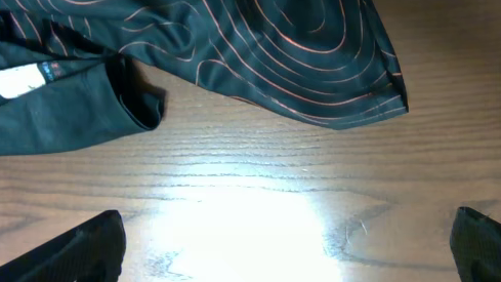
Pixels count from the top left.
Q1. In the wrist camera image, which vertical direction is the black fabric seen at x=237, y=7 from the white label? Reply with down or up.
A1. Up.

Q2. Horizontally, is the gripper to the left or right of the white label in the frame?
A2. Right.

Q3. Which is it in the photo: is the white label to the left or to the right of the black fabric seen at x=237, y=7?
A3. Left.

